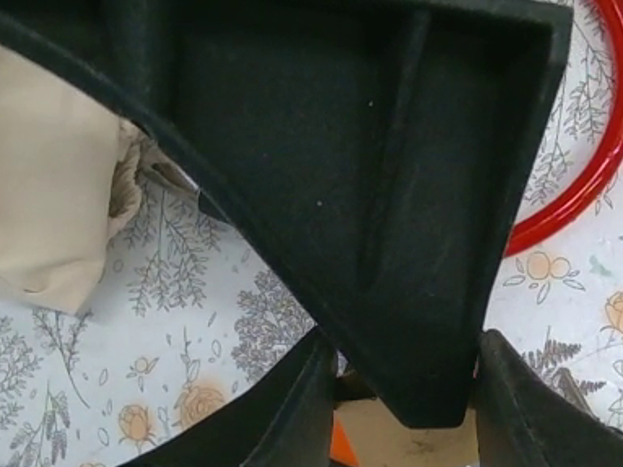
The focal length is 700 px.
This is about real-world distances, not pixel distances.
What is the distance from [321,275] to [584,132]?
238 millimetres

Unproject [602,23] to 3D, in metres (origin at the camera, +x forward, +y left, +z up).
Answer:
(0.317, -0.138, 0.100)

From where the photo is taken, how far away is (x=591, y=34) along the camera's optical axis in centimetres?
31.8

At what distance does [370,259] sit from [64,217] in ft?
0.823

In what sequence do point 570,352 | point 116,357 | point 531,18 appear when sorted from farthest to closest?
point 116,357 > point 570,352 > point 531,18

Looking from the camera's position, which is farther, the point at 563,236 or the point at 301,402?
the point at 563,236

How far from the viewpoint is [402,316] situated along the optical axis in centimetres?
12.2

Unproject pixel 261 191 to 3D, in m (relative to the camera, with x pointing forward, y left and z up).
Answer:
(0.112, 0.007, 0.007)

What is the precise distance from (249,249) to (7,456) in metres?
0.177

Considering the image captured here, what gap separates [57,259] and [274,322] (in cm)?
10.3

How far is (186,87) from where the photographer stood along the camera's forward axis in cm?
10.5

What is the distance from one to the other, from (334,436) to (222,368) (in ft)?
0.260

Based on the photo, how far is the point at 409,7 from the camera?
0.099 m

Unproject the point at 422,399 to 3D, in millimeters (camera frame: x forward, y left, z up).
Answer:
(129, -21, -31)

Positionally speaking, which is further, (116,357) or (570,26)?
(116,357)

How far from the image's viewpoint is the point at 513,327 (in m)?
0.312

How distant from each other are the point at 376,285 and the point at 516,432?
1.58 inches

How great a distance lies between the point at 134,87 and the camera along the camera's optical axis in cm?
9.9

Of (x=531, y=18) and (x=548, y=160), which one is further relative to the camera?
(x=548, y=160)

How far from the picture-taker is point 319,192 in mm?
114

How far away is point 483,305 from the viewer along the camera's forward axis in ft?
0.406

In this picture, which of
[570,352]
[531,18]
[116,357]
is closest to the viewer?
[531,18]

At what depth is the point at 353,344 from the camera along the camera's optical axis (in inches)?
4.82
